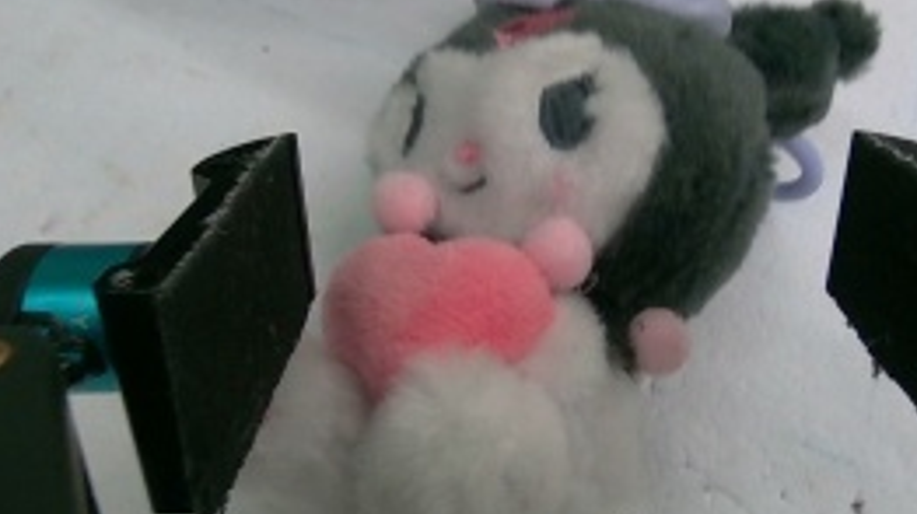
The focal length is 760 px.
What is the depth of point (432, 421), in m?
0.082
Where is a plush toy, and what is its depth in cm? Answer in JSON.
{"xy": [579, 127], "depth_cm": 10.7}
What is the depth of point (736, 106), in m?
0.112
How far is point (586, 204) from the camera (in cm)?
10.6
